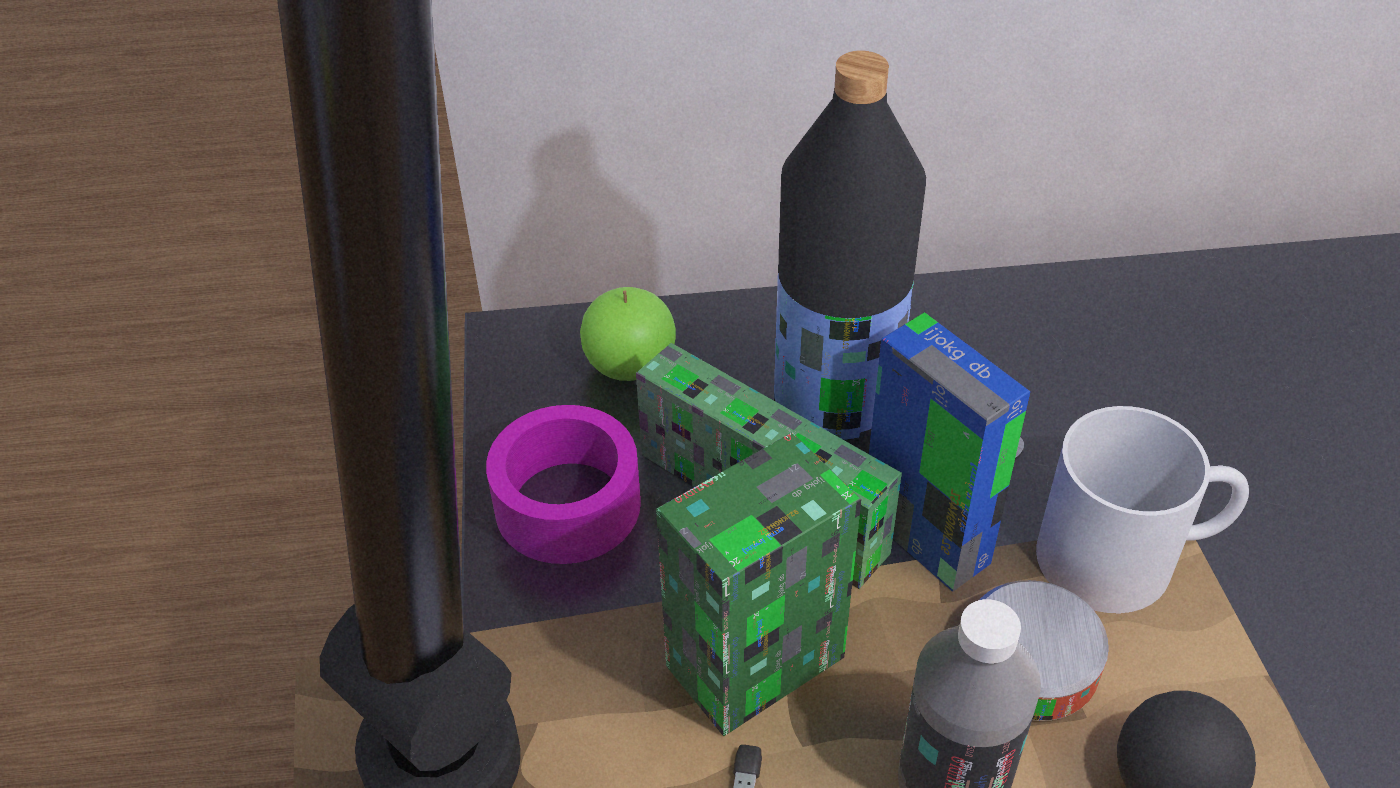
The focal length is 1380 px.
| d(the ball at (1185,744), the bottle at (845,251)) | 0.34 m. |
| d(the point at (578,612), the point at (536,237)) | 0.51 m. |
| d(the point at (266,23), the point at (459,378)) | 1.03 m. |
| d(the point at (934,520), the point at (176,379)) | 1.38 m. |
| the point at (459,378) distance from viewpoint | 1.93 m. |
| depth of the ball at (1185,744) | 0.75 m. |
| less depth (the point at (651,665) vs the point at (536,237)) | The point at (651,665). |
